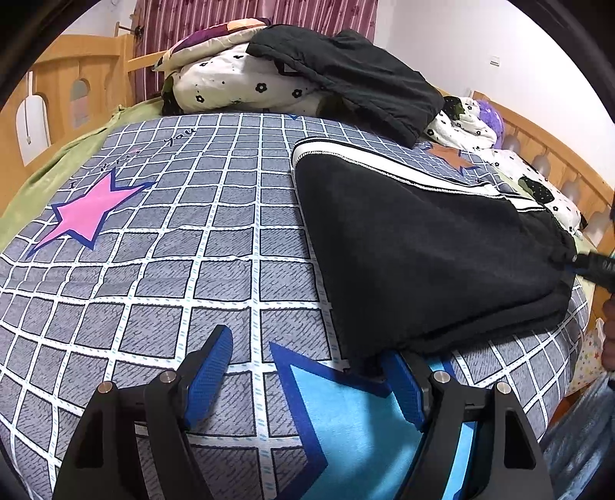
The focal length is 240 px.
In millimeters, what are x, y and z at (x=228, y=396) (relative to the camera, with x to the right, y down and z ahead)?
(-35, 61, 96)

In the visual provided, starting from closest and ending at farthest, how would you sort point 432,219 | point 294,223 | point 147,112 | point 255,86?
point 432,219
point 294,223
point 255,86
point 147,112

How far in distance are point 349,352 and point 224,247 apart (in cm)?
11.4

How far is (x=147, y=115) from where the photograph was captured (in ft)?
1.721

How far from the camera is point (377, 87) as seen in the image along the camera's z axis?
412 millimetres

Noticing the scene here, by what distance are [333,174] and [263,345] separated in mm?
134

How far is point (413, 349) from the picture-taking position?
9.4cm

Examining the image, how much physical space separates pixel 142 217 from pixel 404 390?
9.32 inches

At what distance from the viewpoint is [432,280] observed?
109mm

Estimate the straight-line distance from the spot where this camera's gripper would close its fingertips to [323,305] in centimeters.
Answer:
2.1

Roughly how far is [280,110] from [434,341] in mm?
618

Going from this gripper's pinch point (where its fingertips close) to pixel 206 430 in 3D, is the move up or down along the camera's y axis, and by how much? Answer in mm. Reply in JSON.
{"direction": "down", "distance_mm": 39}

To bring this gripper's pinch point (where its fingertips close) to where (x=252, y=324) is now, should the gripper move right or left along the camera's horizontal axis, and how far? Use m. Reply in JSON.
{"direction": "left", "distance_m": 0.028}

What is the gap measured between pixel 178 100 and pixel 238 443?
0.727m

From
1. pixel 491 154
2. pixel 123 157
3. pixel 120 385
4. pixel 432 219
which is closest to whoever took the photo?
pixel 120 385

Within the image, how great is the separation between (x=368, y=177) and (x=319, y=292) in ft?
0.334

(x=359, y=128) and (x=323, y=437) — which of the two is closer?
(x=323, y=437)

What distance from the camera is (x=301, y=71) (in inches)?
15.01

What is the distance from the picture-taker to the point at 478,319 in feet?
0.327

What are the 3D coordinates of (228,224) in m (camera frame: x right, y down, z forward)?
(-0.062, -0.035, 0.187)

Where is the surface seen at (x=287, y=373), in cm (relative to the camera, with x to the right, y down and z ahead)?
(-0.8, 5.3, 10.9)

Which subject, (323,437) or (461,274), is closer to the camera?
(323,437)

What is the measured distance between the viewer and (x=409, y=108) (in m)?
0.429

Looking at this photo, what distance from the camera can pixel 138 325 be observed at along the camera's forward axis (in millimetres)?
111

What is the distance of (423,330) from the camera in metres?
0.094

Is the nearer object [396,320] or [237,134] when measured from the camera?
[396,320]

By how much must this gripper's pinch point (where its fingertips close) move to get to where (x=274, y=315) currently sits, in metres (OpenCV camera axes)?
(-0.016, -0.007, 0.002)
